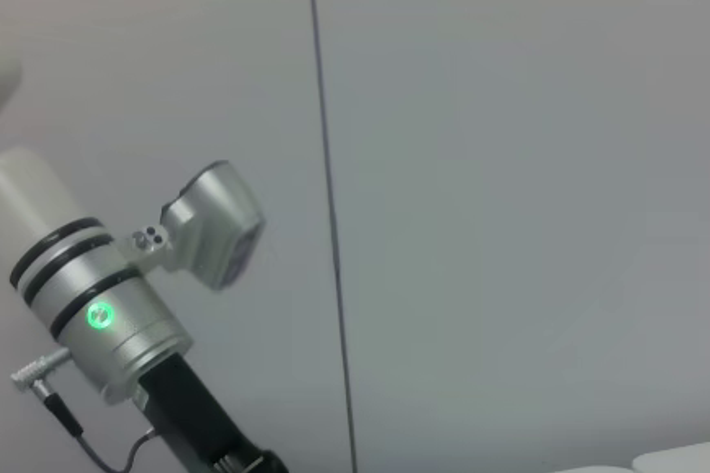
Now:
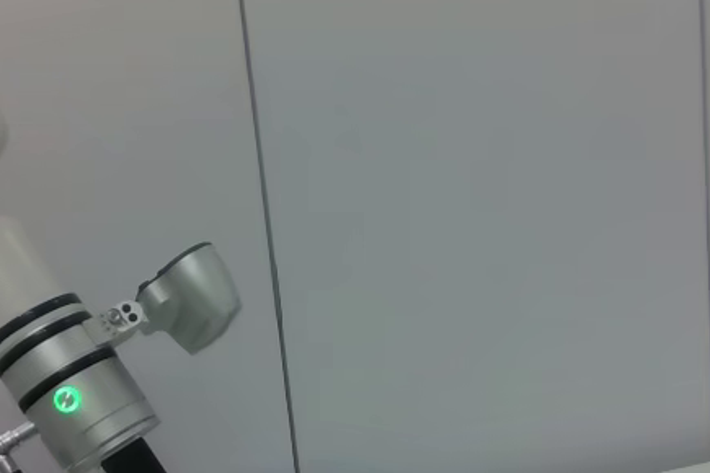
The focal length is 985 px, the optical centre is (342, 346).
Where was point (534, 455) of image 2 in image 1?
[594, 416]
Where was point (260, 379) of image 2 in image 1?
[315, 328]
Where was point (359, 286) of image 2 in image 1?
[420, 236]
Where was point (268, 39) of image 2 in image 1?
out of view
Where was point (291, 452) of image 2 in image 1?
[344, 404]
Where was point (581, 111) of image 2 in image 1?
[662, 56]
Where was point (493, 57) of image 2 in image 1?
out of view
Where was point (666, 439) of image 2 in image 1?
out of view
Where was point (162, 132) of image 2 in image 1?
[222, 71]
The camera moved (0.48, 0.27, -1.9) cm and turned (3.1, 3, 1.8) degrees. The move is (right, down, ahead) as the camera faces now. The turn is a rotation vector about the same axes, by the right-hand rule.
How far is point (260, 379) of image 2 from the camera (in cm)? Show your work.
In image 1: (315, 328)
Lens distortion: small
With the camera's turn undone = (315, 328) rotated by (-3.1, -3, -1.8) degrees = (264, 383)
Shift in x = 264 − 260 = 4 px, too small to triangulate
Depth ≈ 81.8 cm
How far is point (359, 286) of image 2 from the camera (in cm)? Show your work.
In image 1: (420, 236)
Lens distortion: small
With the camera's turn undone = (420, 236) rotated by (-3.1, -3, -1.8) degrees = (365, 288)
Shift in x = 365 − 359 = 6 px, too small to triangulate
Depth ≈ 82.1 cm
